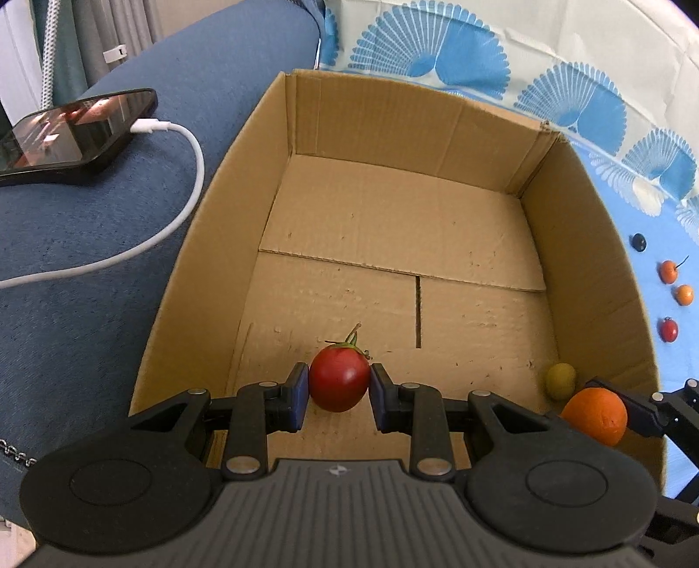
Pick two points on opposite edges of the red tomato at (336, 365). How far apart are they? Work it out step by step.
Physical size ≈ 3.2 cm
Edges: (330, 341), (349, 409)
Size in the image = √((349 - 330)² + (409 - 341)²) = 71 px
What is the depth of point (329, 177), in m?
0.305
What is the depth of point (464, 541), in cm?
3.8
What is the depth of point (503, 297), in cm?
25.8
